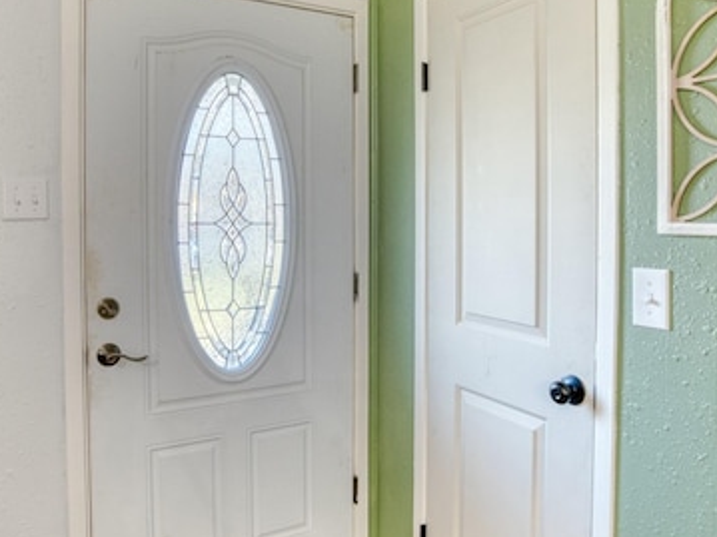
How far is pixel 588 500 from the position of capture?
1.41 metres

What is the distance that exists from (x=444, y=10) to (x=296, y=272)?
0.93 m

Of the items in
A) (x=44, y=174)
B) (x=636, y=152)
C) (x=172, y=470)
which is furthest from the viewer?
(x=172, y=470)

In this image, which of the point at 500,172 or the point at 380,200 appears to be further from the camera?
the point at 380,200

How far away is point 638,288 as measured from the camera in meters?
1.27

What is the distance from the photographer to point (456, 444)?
1770 mm

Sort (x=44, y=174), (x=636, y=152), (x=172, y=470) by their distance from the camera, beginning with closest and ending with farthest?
(x=636, y=152)
(x=44, y=174)
(x=172, y=470)

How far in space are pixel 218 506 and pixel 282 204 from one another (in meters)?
0.98

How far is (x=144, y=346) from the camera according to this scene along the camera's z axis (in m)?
1.69

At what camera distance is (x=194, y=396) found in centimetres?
178

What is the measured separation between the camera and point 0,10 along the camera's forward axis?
4.61 ft

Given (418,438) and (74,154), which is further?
(418,438)

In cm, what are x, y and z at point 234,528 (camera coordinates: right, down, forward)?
(-41, 83, 190)

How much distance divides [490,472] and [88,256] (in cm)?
127

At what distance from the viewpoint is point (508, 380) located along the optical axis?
5.21ft

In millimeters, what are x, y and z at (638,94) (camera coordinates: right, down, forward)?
(575, -366, 1233)

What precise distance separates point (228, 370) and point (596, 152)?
122cm

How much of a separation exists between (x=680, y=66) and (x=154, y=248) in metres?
1.38

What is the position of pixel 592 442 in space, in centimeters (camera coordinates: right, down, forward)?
(52, 38, 139)

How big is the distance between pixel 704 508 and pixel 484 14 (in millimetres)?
1241

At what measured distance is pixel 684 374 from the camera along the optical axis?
1216 millimetres

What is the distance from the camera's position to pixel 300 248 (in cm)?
190

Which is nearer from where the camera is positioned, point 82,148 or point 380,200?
point 82,148
